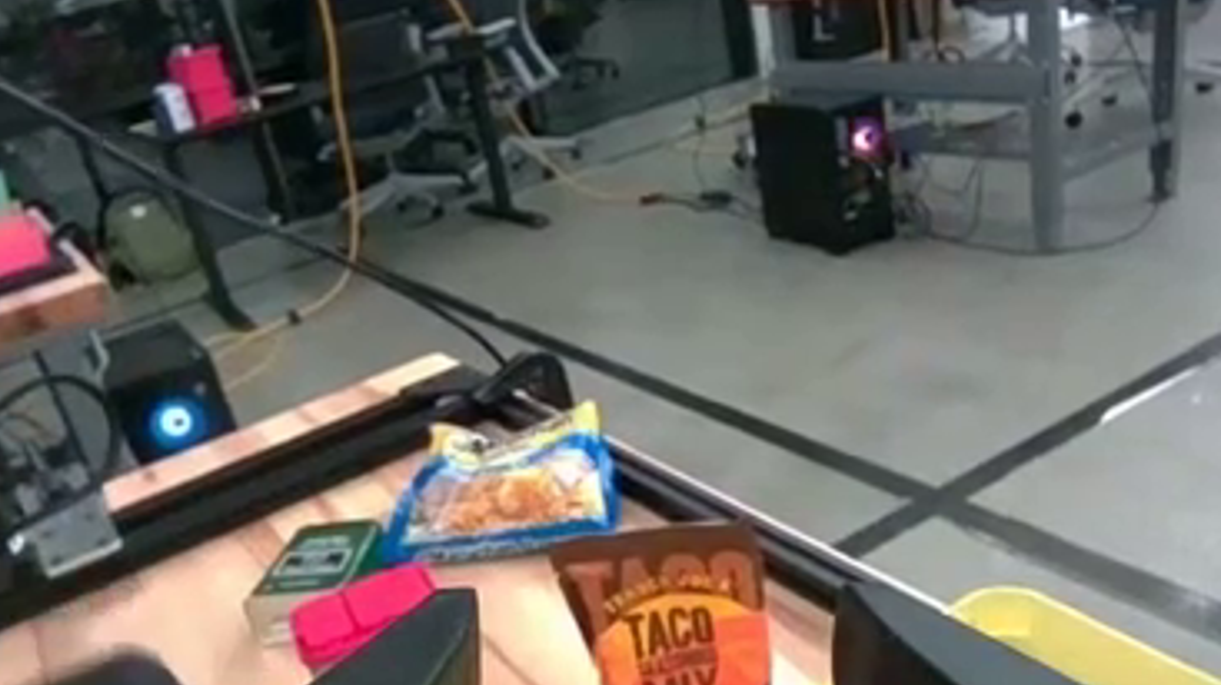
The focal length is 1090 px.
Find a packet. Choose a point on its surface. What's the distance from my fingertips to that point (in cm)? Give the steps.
Where the fingertips would meet: pixel (681, 645), depth ≈ 10.9 cm
Packet: pixel (667, 583), depth ≈ 41.2 cm
Forward = object depth − fingertip depth = 41.2 − 10.9 = 30.3 cm
Right of the fingertips ≈ 2.4 cm
Down from the fingertips ≈ 2.8 cm
Straight-line distance = √(forward² + right² + down²) = √(30.3² + 2.4² + 2.8²) = 30.5 cm
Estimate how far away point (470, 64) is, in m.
4.884
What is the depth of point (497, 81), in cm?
517.6
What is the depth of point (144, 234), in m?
4.449
